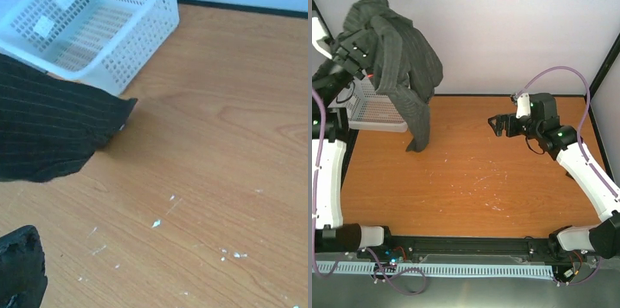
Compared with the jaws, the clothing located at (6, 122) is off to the left.
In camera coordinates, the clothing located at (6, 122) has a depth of 321 millimetres.
